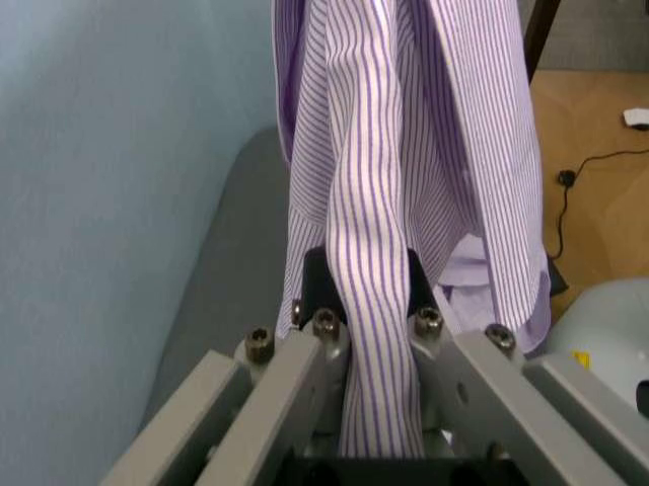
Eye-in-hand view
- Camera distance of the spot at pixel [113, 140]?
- 18 inches.
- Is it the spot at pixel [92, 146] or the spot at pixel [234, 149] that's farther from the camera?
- The spot at pixel [234, 149].
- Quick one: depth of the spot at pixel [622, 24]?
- 55 inches.
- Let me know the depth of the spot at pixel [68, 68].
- 16 inches.
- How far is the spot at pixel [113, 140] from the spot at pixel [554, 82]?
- 61 inches.
